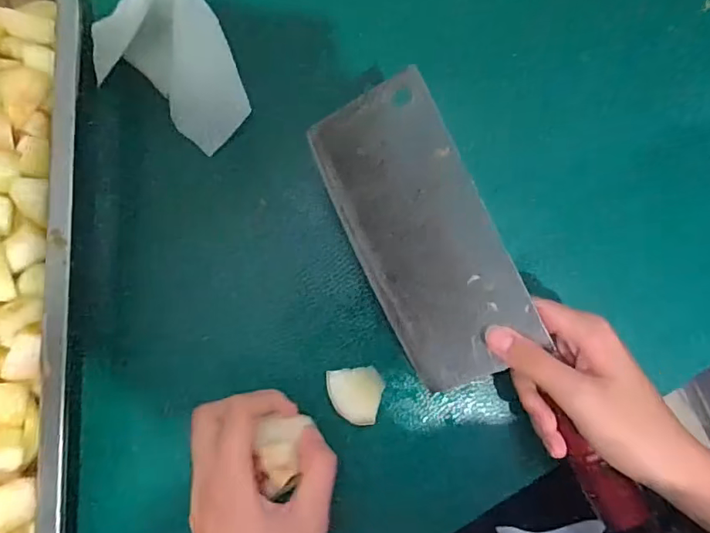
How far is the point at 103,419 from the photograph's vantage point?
347 millimetres

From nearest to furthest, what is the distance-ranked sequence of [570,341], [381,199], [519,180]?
[570,341], [381,199], [519,180]

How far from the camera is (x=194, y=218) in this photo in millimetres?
355

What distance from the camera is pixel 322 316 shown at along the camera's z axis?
1.160 feet

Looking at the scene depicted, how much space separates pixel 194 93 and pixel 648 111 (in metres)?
0.36

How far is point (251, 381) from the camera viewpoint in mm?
363

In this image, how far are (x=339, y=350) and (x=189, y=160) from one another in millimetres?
163

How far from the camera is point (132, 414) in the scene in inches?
13.97

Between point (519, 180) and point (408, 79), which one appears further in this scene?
point (519, 180)

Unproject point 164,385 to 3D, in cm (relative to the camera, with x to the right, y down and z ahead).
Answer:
(-12.9, 8.1, 36.0)

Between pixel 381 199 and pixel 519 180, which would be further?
pixel 519 180

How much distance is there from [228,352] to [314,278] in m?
0.08

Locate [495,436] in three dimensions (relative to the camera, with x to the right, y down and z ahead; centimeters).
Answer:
(9.3, 11.2, 33.3)

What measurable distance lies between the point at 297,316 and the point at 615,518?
0.23m

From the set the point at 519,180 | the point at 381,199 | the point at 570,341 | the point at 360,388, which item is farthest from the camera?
the point at 519,180

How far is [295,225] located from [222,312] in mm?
79

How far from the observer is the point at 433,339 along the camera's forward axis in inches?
12.07

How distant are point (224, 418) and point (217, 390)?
83 mm

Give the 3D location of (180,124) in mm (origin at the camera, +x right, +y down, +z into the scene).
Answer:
(-113, -93, 337)

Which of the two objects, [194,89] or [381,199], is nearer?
[381,199]

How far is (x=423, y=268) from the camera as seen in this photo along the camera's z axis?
29.9cm

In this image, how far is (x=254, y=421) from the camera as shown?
0.28 m

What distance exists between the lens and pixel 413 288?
0.30m
